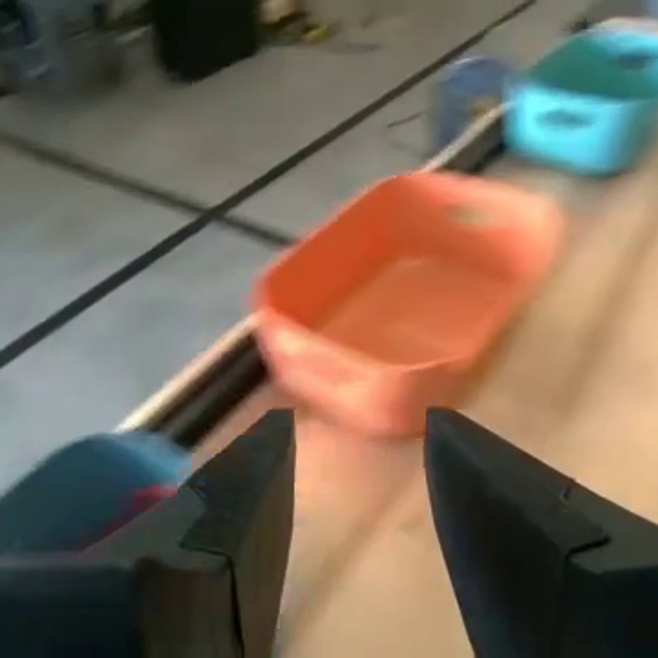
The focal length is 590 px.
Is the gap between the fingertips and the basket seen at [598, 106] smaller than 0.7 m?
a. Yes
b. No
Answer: a
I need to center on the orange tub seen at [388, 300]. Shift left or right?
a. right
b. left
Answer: a
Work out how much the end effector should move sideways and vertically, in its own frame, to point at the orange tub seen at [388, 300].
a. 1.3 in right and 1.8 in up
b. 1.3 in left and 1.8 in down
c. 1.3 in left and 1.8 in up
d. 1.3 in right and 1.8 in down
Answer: d
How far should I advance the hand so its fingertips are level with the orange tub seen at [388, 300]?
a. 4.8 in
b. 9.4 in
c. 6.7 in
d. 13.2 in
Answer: b
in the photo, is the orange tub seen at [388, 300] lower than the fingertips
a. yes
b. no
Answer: b
